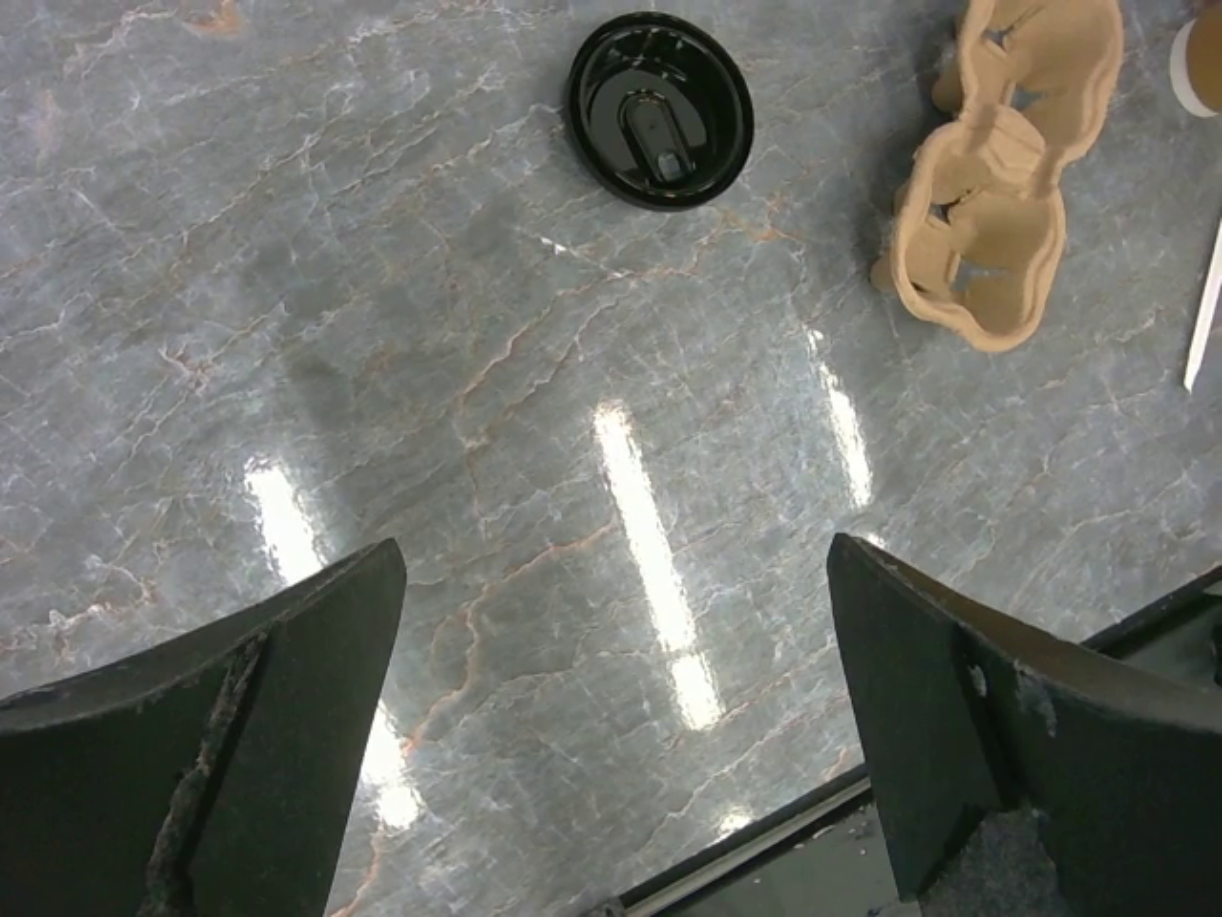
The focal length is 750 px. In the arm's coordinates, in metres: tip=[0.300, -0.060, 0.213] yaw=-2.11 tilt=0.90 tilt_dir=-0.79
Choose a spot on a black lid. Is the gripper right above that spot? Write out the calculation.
Black lid: pixel (659, 115)
Spot straight below the gripper: (484, 492)
Error right in the image ≈ 0.081 m
Error up in the image ≈ 0.178 m
Image right, in the arm's axes = (cos(yaw), sin(yaw)) = (cos(-2.11), sin(-2.11)) = (-0.513, -0.858)
Image up, in the arm's axes = (-sin(yaw), cos(yaw)) = (0.858, -0.513)
Move = error right × image right + error up × image up = 0.081 × (-0.513, -0.858) + 0.178 × (0.858, -0.513) = (0.111, -0.161) m
Target = tip + move = (0.300, -0.060) + (0.111, -0.161) = (0.411, -0.221) m
Distance to move = √(0.111² + (-0.161)²) = 0.196 m
Lined up (within 0.02 m)? 0.196 ≥ 0.02, so no
